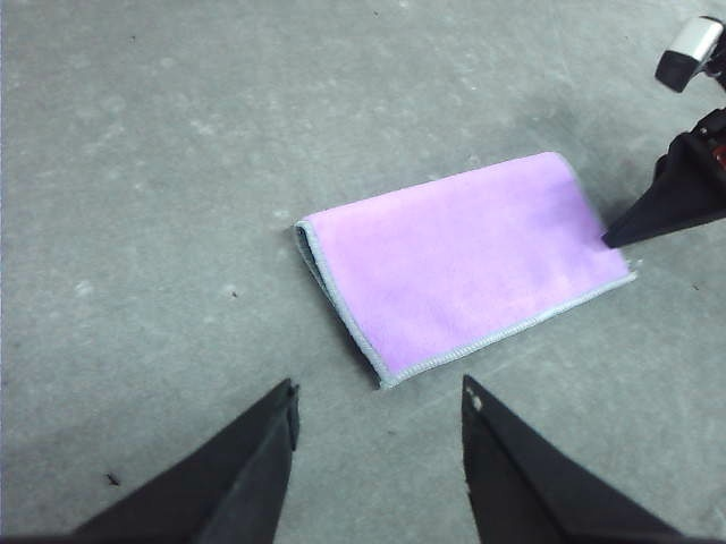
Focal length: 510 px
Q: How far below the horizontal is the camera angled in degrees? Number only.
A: 55
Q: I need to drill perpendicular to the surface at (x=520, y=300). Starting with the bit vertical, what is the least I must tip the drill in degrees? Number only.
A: 4
